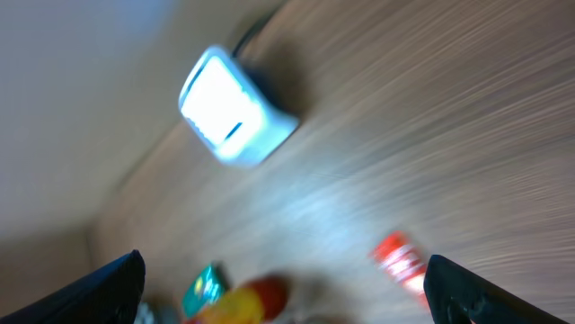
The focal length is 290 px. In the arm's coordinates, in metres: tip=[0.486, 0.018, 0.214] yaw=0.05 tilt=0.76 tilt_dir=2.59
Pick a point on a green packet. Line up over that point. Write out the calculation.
Green packet: at (207, 289)
Where the gripper would land: (433, 193)
Offset right in the picture ≈ -0.327 m
Offset up in the picture ≈ -0.183 m
Picture right, in the arm's axes = (cos(yaw), sin(yaw)) = (cos(0.05), sin(0.05)) = (0.999, 0.050)
Picture up, in the arm's axes = (-sin(yaw), cos(yaw)) = (-0.050, 0.999)
Move = offset right · picture right + offset up · picture up = -0.327 · (0.999, 0.050) + (-0.183) · (-0.050, 0.999) = (-0.318, -0.199) m
New position = tip + move = (0.486, 0.018) + (-0.318, -0.199) = (0.168, -0.181) m
Distance to move = √((-0.318)² + (-0.199)²) = 0.375 m
Lined up before moving (within 0.02 m)? 0.375 ≥ 0.02, so no
